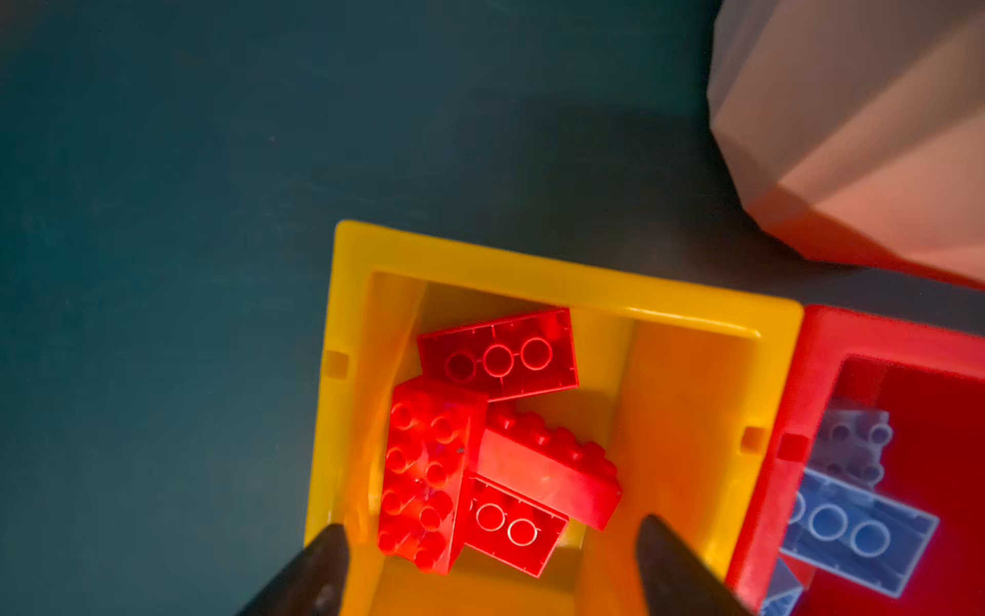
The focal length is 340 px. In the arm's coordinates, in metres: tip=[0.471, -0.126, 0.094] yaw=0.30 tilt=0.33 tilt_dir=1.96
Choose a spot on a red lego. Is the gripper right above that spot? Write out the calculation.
Red lego: pixel (508, 358)
Spot straight below the gripper: (486, 447)
Error right in the image ≈ 0.009 m
Error up in the image ≈ 0.034 m
Image right, in the arm's axes = (cos(yaw), sin(yaw)) = (cos(0.30), sin(0.30)) = (0.955, 0.296)
Image up, in the arm's axes = (-sin(yaw), cos(yaw)) = (-0.296, 0.955)
Move = error right × image right + error up × image up = 0.009 × (0.955, 0.296) + 0.034 × (-0.296, 0.955) = (-0.001, 0.035) m
Target = tip + move = (0.471, -0.126) + (-0.001, 0.035) = (0.470, -0.091) m
Length of the move = √((-0.001)² + 0.035²) = 0.035 m
Lined up (within 0.02 m)? 0.035 ≥ 0.02, so no
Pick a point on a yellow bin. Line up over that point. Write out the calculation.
Yellow bin: pixel (699, 435)
Spot straight below the gripper: (486, 447)
Error right in the image ≈ 0.067 m
Error up in the image ≈ 0.019 m
Image right, in the arm's axes = (cos(yaw), sin(yaw)) = (cos(0.30), sin(0.30)) = (0.955, 0.296)
Image up, in the arm's axes = (-sin(yaw), cos(yaw)) = (-0.296, 0.955)
Move = error right × image right + error up × image up = 0.067 × (0.955, 0.296) + 0.019 × (-0.296, 0.955) = (0.058, 0.038) m
Target = tip + move = (0.471, -0.126) + (0.058, 0.038) = (0.529, -0.088) m
Length of the move = √(0.058² + 0.038²) = 0.069 m
Lined up already (within 0.02 m)? 0.069 ≥ 0.02, so no
